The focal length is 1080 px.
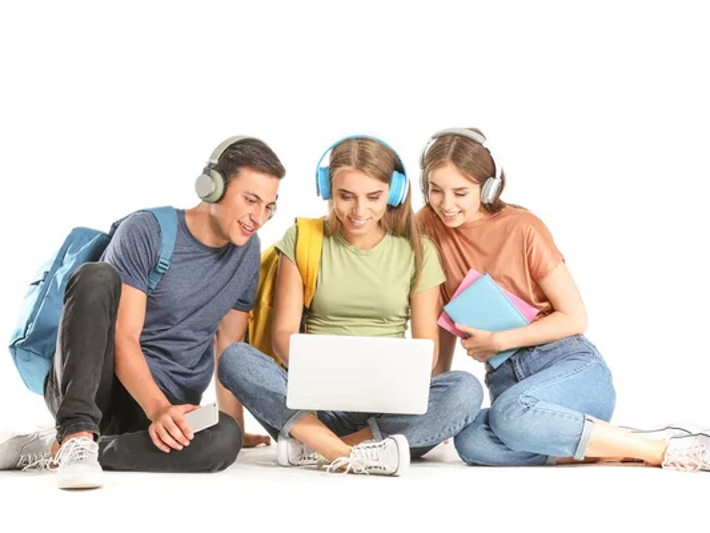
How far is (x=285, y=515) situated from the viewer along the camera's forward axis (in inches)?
97.7

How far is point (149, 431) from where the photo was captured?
3.04m

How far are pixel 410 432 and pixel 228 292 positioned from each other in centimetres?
74

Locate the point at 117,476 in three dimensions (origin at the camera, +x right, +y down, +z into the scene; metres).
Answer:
(-0.65, 0.58, 2.96)

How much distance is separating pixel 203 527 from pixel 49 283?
46.3 inches

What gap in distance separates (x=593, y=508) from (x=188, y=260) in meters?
1.48

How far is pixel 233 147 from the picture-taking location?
3389 millimetres

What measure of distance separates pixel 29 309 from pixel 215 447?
2.30ft

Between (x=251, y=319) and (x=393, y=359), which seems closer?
(x=393, y=359)

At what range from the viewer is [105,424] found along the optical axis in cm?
329

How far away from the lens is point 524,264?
144 inches

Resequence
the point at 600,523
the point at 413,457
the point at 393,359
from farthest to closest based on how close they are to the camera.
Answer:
the point at 413,457 → the point at 393,359 → the point at 600,523

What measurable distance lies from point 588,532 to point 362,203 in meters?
1.37

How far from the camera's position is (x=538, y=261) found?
11.9 ft

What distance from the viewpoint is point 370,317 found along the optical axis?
3.55m

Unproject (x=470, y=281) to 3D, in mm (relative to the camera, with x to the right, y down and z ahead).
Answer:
(389, 51, 3609)

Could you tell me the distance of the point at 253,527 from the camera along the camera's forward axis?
238 centimetres

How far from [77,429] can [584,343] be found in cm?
173

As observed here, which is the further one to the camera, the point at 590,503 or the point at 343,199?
the point at 343,199

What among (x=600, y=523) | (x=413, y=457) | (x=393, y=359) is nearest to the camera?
(x=600, y=523)

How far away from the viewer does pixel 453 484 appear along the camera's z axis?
2.95m

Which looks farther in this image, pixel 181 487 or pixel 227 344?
pixel 227 344

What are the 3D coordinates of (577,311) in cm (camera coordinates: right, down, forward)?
(75, 15, 362)
